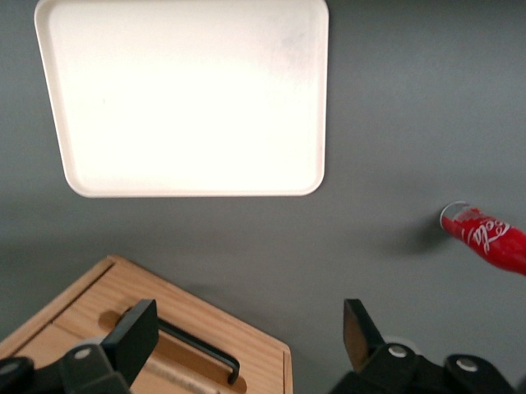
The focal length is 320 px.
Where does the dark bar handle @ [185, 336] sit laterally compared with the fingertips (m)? It's 0.094 m left.
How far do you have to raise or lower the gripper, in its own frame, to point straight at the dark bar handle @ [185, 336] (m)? Shift 0.152 m down.
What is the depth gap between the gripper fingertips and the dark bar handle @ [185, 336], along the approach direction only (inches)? About 8.8 in, forward only.
